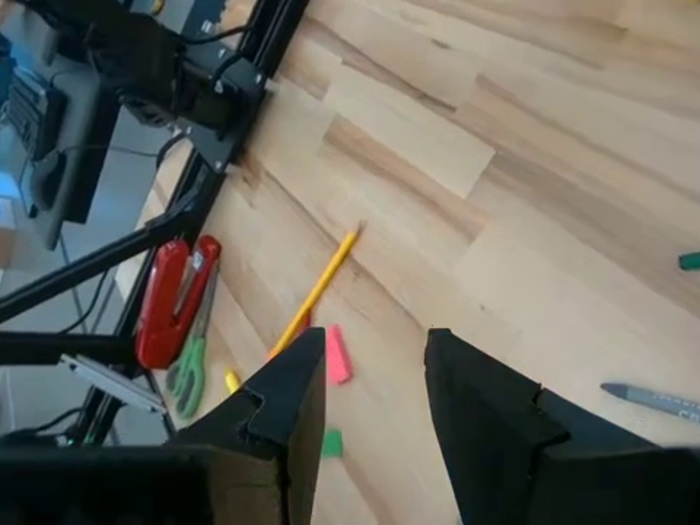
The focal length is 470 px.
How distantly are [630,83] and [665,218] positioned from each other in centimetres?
8.5

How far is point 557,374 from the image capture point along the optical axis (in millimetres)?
288

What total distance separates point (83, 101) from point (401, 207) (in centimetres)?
72.9

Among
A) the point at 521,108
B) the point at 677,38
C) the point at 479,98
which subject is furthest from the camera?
the point at 479,98

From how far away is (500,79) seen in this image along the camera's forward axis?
34.4cm

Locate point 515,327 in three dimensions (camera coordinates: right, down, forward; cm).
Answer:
(10.7, 4.2, 30.9)

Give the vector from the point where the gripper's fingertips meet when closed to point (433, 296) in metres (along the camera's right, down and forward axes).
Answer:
(0.055, 0.006, 0.246)

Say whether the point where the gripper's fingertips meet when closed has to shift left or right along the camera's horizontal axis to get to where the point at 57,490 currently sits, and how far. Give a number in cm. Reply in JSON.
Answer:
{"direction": "left", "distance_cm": 2.9}

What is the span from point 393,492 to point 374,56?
37.1 cm

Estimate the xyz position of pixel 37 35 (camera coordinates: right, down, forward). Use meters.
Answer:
(-0.560, -0.406, 0.823)

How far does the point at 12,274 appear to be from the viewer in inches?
177.63

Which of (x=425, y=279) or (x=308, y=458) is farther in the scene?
(x=425, y=279)

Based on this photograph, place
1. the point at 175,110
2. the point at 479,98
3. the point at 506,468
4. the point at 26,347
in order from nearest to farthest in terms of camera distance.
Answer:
the point at 506,468 → the point at 479,98 → the point at 175,110 → the point at 26,347

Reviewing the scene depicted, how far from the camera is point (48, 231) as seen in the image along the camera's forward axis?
2.819 feet

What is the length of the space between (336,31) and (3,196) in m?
5.627

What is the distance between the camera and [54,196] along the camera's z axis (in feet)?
2.808

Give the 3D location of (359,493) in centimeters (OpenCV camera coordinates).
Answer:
(0.7, 18.5, 37.5)

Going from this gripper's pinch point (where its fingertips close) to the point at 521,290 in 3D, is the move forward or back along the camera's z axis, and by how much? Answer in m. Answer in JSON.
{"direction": "forward", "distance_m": 0.202}

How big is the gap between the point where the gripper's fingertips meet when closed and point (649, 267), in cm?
22.1

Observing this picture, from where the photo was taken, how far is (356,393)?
1.286ft

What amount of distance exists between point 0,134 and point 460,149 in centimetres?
582.0

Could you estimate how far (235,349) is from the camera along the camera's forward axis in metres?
0.518

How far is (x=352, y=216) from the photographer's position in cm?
42.6

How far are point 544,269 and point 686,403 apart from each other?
10.2 cm

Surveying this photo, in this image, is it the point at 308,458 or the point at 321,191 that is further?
the point at 321,191

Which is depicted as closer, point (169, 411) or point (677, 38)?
point (677, 38)

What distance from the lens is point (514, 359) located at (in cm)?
30.7
